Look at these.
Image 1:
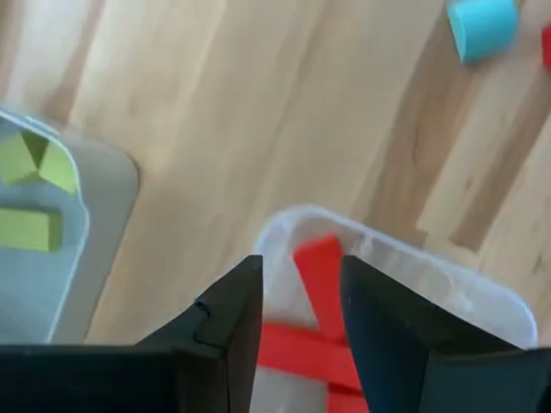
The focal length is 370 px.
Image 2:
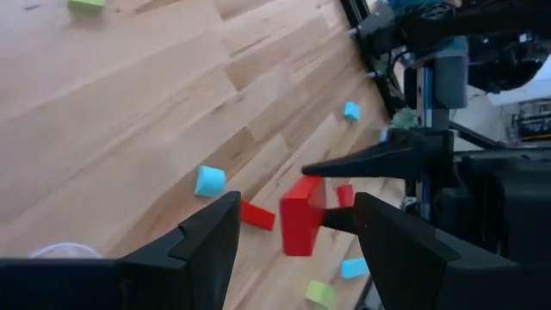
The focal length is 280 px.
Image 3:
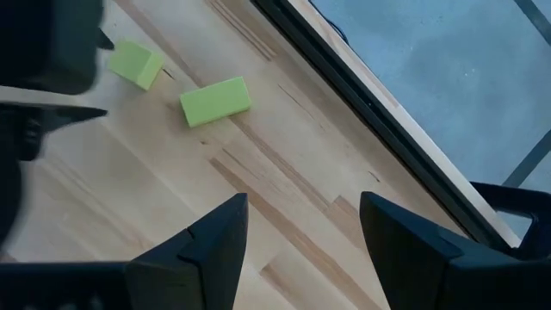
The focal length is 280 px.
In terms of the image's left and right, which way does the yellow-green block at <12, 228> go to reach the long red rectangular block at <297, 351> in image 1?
Right.

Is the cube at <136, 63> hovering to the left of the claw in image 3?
Yes.

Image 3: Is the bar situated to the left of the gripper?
Yes.

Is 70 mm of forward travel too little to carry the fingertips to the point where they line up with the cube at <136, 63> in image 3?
Yes.

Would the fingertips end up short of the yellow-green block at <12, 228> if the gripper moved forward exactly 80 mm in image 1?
Yes.

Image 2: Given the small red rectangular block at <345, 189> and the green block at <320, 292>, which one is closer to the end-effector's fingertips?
The green block.

